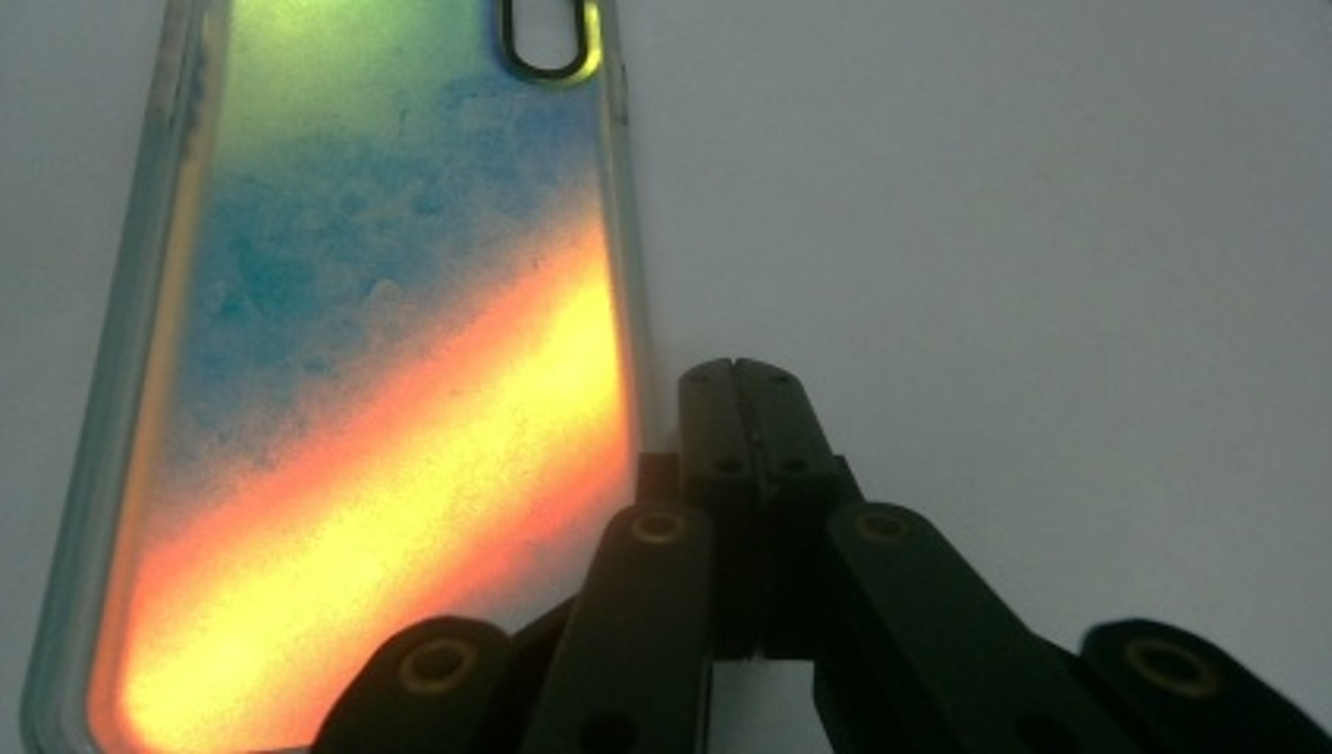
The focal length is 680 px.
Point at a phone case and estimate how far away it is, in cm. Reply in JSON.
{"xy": [369, 422], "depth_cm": 10.4}
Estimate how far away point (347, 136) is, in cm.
12.0
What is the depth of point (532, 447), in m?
0.108
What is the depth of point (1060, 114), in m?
0.169
